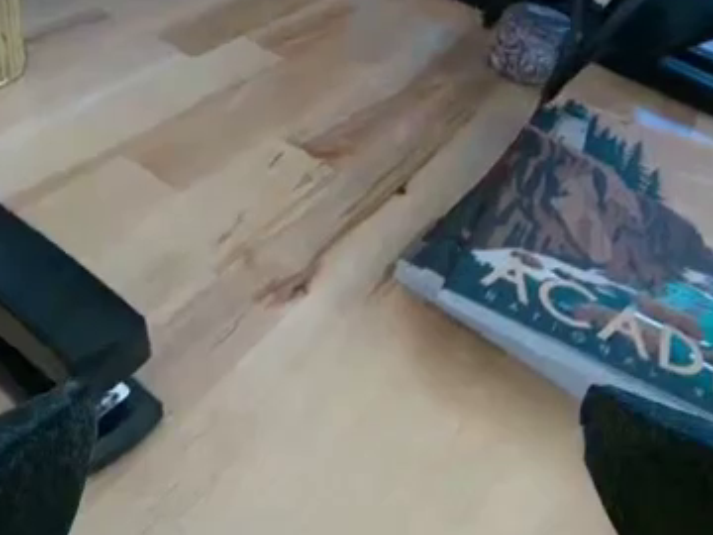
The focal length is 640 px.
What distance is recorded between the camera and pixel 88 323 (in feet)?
0.637

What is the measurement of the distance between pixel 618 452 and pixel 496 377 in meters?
0.212

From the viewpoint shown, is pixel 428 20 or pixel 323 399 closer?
pixel 323 399

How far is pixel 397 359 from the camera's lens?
292mm

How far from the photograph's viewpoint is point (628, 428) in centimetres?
9.1

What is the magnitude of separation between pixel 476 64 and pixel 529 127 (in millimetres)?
146

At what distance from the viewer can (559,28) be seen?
0.489 m

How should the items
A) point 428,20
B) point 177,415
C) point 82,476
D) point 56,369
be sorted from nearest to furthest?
1. point 82,476
2. point 56,369
3. point 177,415
4. point 428,20

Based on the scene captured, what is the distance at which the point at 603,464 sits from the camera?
0.315 ft

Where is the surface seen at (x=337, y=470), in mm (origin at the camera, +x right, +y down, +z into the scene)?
(-8, 78, 245)

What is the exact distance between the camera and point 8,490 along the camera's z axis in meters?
0.073

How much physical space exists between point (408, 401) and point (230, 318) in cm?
8.5

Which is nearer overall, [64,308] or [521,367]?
[64,308]

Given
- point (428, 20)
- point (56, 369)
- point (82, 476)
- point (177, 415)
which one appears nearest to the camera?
point (82, 476)

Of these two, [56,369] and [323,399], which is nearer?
[56,369]

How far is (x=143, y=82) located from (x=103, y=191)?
106 millimetres

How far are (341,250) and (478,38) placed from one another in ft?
1.005

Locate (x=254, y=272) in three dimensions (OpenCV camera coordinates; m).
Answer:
(-0.049, 0.002, 0.304)

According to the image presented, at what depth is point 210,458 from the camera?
0.233 m

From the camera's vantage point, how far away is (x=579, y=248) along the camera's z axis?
322 millimetres

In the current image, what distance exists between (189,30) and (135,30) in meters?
0.038

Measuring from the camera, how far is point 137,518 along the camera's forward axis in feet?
0.686

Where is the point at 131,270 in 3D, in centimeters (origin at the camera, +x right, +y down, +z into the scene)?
(-10.3, 0.1, 28.3)
